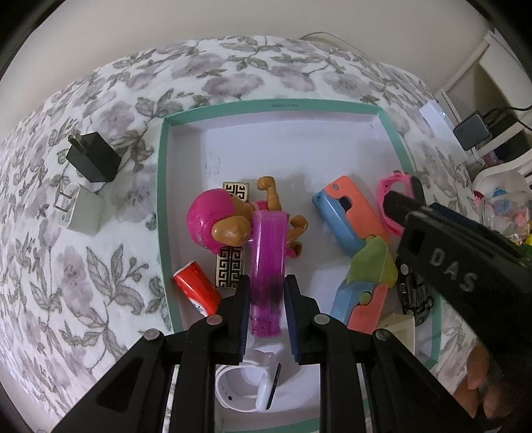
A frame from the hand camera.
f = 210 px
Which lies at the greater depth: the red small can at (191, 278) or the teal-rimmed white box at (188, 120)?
The teal-rimmed white box
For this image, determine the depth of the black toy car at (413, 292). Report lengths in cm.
About 14.2 centimeters
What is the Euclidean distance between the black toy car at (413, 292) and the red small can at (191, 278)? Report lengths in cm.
About 18.5 centimeters
